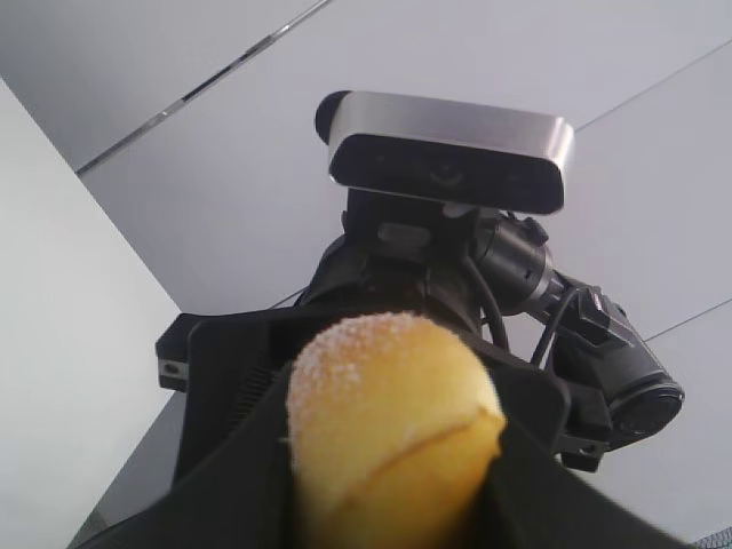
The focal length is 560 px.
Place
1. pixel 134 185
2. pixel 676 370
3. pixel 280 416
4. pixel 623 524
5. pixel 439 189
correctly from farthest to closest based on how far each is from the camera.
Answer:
1. pixel 676 370
2. pixel 134 185
3. pixel 439 189
4. pixel 280 416
5. pixel 623 524

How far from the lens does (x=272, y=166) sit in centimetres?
94.7

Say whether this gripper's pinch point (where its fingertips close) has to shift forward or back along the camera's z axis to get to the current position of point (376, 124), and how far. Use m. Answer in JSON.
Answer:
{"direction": "forward", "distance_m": 0.057}

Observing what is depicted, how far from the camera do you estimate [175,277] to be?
1.028m

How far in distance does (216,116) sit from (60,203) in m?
0.316

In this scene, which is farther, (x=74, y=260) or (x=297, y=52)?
(x=297, y=52)

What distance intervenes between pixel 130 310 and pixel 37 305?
13.6cm

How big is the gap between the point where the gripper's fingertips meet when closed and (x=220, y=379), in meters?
0.058

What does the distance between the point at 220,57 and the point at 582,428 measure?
82.9 centimetres

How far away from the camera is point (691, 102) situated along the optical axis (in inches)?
36.11

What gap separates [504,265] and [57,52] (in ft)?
2.719

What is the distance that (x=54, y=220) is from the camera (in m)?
0.643

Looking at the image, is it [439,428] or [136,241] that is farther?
[136,241]

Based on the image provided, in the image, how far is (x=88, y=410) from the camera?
0.542 m

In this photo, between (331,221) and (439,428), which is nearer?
(439,428)

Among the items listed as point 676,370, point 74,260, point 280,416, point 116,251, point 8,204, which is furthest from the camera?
point 676,370

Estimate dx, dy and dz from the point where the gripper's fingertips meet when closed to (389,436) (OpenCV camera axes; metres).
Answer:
(0.001, -0.007, -0.044)

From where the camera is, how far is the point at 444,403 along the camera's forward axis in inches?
3.14

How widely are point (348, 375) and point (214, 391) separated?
3.41 inches

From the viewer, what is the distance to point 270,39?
86.8 centimetres

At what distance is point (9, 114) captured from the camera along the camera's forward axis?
2.204 feet

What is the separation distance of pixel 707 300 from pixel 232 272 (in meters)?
0.864

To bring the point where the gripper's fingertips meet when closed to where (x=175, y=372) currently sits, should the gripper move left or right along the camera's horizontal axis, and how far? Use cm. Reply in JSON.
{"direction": "left", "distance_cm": 6.6}

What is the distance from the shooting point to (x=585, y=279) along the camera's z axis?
102.6 centimetres

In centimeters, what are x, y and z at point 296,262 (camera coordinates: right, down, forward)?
(-12.8, 1.2, 101.7)

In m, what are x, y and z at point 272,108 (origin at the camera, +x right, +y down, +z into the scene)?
(-0.152, -0.238, 0.908)

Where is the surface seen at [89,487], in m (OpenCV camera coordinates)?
(-0.243, 0.203, 0.497)
